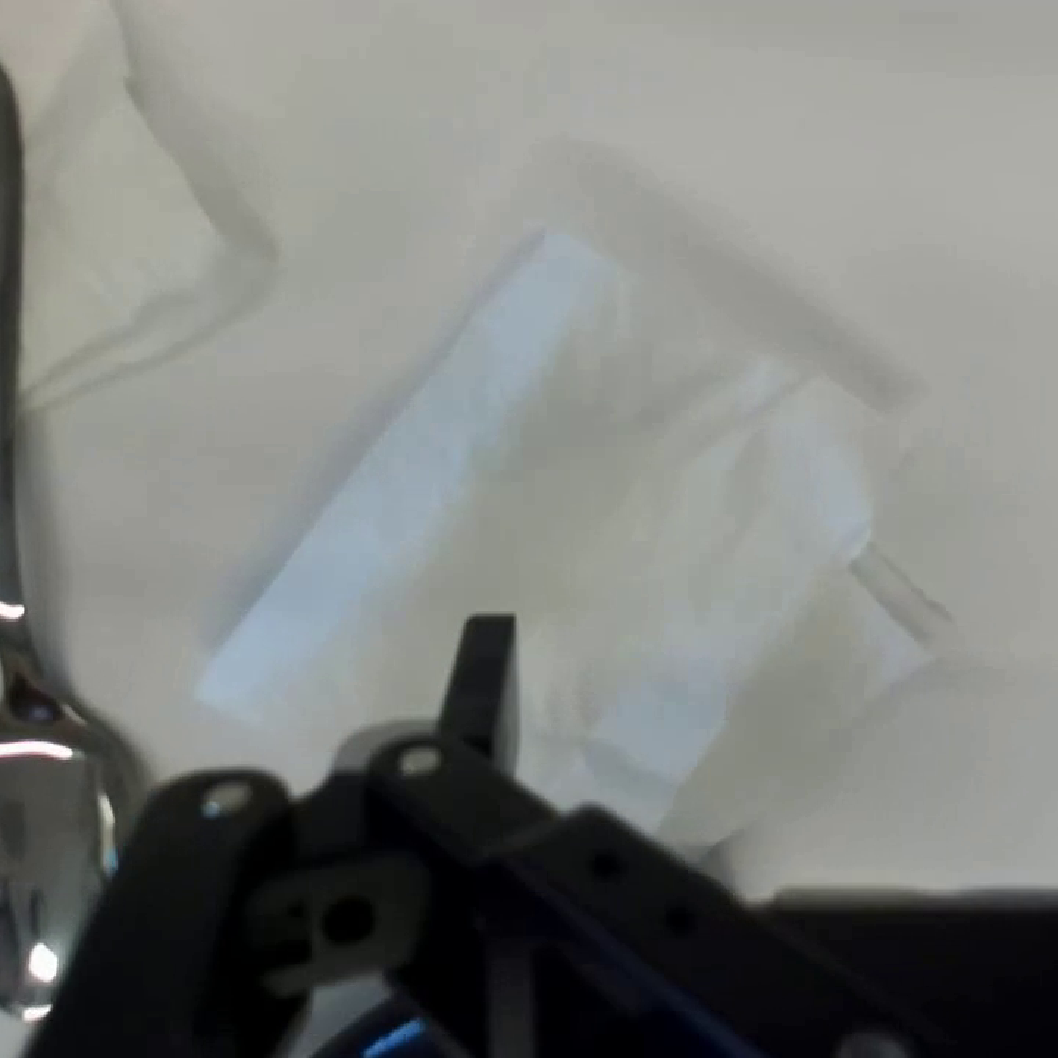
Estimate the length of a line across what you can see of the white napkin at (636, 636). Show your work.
True span ≈ 11.6 cm
Endpoints: (377, 443), (820, 773)
Apparent span = √((820 - 377)² + (773 - 443)²) = 552 px
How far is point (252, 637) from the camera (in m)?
0.21
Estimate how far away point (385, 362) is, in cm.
19.3
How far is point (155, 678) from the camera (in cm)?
21.2
